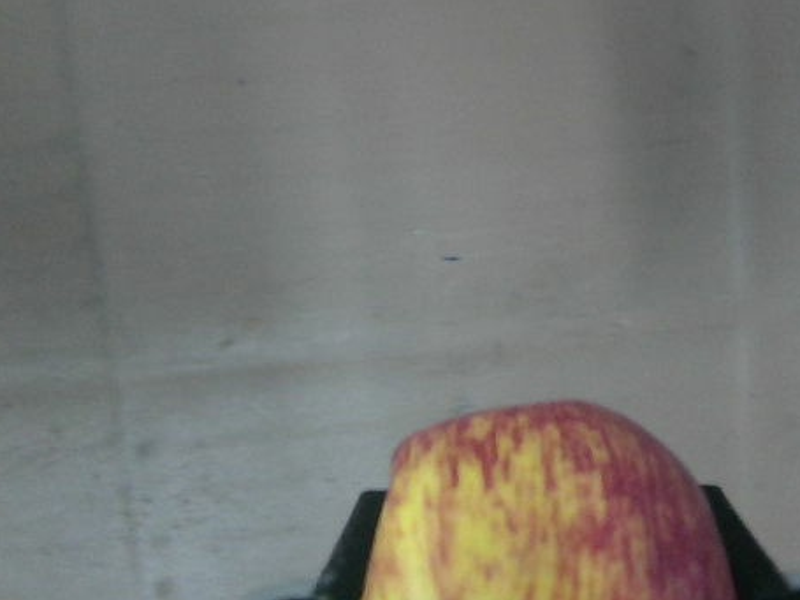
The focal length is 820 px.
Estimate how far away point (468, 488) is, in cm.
11.9
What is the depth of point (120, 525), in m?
0.32
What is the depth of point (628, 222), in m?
0.31
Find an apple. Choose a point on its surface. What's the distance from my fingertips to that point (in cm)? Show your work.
Where the fingertips would meet: at (537, 532), depth ≈ 16.0 cm
Apple: at (545, 530), depth ≈ 11.2 cm
Forward = object depth − fingertip depth = 11.2 − 16.0 = -4.8 cm
Right of the fingertips ≈ -0.3 cm
Down from the fingertips ≈ -1.8 cm
Total distance = √(forward² + right² + down²) = √((-4.8)² + (-0.3)² + (-1.8)²) = 5.1 cm
